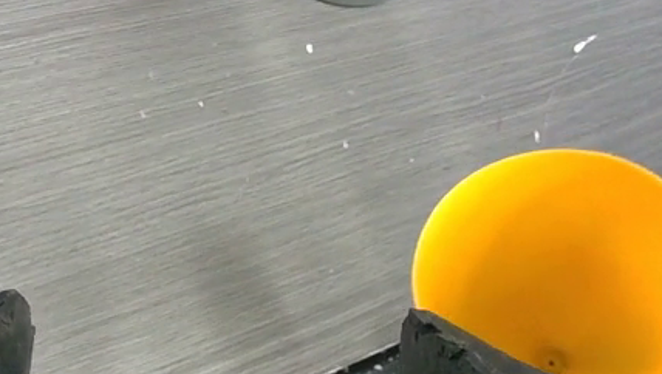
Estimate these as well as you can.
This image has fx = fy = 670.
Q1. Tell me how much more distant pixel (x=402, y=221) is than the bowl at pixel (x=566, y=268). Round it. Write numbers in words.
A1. twenty centimetres

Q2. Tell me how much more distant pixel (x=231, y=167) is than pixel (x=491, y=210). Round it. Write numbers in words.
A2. fourteen centimetres

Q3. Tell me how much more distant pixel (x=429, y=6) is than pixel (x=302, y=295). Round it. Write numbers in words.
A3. seven centimetres

